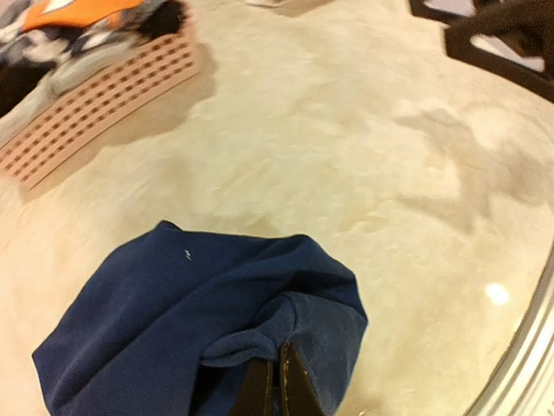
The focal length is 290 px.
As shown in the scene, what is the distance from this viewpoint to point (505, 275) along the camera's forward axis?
0.236 m

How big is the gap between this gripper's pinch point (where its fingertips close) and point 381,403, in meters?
0.183

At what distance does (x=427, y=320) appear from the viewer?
0.226 metres

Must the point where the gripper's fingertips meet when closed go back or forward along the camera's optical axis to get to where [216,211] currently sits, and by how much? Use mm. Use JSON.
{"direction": "forward", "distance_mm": 175}

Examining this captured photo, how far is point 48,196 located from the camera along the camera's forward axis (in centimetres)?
27.5

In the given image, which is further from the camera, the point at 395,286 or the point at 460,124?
the point at 460,124

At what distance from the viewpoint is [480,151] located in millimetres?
291

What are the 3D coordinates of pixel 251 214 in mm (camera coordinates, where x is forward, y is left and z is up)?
(266, 21, -10)

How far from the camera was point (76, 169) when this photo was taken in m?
0.287

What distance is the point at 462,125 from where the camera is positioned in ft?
0.999

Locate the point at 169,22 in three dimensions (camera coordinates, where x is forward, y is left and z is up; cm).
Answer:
(21.7, 9.4, 16.1)

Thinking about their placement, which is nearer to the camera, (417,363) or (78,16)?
(78,16)

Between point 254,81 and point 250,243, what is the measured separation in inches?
8.93

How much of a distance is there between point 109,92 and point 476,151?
0.419m

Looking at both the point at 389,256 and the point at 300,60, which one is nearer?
the point at 389,256

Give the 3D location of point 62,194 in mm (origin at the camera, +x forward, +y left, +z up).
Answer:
(275, 241, 10)

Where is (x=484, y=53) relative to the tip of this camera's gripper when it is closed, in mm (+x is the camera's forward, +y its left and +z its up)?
(9, -98, 124)

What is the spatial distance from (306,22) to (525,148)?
357 millimetres

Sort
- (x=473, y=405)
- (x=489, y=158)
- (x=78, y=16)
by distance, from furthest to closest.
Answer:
(x=489, y=158) > (x=473, y=405) > (x=78, y=16)

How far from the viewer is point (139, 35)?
212 millimetres

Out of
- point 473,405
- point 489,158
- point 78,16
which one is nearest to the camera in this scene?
point 78,16

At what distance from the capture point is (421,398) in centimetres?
19.9

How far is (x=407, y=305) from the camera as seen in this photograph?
0.232 m

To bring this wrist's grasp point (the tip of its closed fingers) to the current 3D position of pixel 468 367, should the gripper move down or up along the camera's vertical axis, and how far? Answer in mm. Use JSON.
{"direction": "down", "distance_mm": 101}

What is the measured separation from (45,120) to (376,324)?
0.371m

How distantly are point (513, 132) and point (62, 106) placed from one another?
545 mm

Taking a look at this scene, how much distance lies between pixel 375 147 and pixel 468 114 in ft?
0.516
